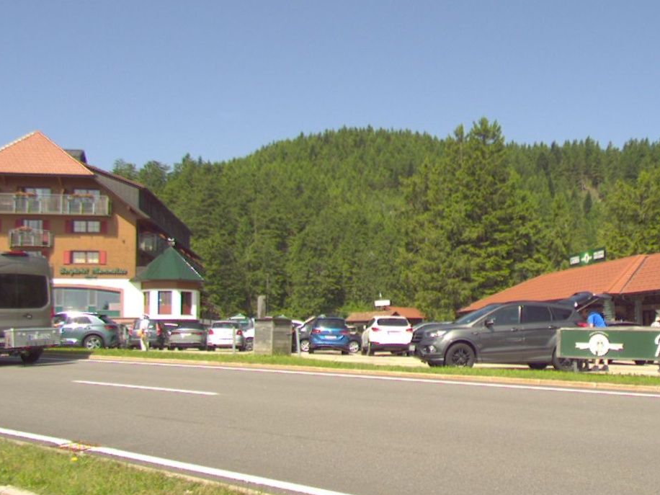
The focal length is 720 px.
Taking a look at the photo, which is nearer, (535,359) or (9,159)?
(535,359)

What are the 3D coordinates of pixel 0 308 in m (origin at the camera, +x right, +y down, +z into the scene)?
(-7.47, 1.40, 17.86)

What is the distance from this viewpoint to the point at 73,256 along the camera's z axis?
72774mm

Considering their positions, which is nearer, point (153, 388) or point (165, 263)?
point (153, 388)

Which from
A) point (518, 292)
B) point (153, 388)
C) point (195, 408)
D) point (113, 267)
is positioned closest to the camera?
point (195, 408)

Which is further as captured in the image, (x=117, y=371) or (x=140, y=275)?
(x=140, y=275)

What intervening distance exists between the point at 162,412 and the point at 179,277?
205 feet

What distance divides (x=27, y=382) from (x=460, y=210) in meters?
54.3

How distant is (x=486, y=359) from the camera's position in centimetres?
1601

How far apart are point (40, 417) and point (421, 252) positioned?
2244 inches

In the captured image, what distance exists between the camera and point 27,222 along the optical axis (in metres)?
72.6

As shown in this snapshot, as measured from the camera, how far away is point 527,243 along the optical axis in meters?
68.0

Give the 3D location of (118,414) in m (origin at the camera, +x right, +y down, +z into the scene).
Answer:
(-2.67, 2.10, 9.64)

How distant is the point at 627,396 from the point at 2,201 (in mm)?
70075

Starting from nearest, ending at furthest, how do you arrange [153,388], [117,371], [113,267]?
[153,388] < [117,371] < [113,267]

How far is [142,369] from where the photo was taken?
674 inches

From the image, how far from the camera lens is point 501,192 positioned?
66.2 m

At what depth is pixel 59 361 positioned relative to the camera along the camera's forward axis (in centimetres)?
2074

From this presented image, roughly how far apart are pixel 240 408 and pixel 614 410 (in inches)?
192

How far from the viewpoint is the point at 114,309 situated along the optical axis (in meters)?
72.5

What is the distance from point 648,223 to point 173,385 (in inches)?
2617

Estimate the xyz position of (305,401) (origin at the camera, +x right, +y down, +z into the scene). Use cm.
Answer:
(-33, 217, 1047)

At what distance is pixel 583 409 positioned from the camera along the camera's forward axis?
886cm
